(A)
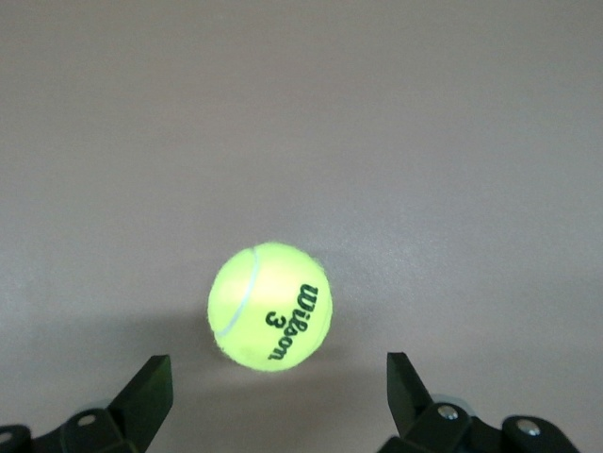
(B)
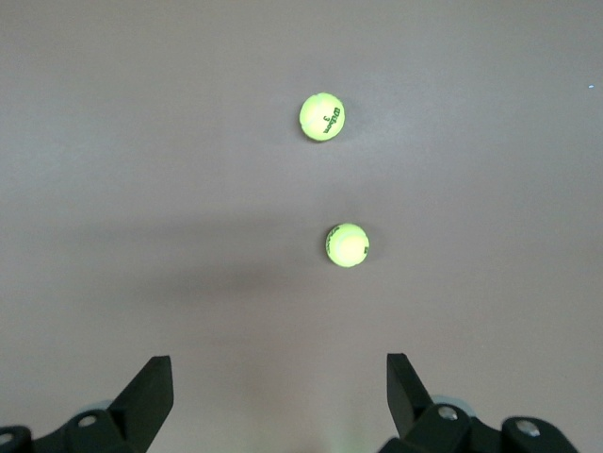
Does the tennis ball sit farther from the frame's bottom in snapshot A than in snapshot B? No.
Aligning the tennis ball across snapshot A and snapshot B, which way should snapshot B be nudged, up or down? Down.
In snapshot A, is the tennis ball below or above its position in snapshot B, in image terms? Below.
